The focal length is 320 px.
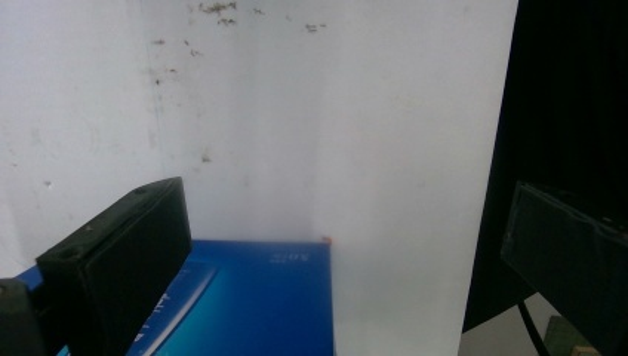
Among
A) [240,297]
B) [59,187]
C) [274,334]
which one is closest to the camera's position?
[274,334]

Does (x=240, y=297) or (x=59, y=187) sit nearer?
(x=240, y=297)

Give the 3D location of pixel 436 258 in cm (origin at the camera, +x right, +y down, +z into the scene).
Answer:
(12.0, 7.9, 31.6)

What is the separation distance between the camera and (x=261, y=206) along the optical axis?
0.30 m

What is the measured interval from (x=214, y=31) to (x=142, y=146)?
12.0cm

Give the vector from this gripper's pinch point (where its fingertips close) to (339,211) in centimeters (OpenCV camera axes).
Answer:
(1.5, 2.4, 19.0)

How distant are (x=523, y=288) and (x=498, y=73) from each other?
297 millimetres

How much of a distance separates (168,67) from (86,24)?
7.2 cm

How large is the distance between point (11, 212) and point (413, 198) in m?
0.39

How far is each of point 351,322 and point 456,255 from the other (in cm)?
12.9

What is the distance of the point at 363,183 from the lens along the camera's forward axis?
295 mm

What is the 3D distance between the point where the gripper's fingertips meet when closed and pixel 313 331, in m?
0.12

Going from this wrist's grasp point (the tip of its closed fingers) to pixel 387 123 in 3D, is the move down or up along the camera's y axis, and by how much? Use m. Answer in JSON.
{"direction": "up", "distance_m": 0.055}

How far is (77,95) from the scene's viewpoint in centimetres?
27.8

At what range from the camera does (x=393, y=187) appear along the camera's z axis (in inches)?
11.66

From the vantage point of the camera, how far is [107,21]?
0.855ft

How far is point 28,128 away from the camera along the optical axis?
287 millimetres

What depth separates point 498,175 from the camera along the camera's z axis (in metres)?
0.35

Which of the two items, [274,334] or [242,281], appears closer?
[274,334]

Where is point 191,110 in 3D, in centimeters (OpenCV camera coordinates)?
(-10.7, -5.9, 28.0)

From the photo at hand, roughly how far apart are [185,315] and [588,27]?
0.44 metres

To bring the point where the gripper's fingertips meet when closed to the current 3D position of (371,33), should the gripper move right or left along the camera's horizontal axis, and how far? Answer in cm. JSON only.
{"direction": "right", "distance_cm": 3.6}

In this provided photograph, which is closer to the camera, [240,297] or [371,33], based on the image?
[240,297]

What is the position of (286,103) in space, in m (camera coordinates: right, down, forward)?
(-0.024, -0.065, 0.276)

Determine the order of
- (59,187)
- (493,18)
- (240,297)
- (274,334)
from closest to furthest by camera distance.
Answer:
(274,334), (240,297), (493,18), (59,187)

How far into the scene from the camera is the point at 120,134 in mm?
287

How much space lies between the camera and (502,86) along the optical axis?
0.886ft
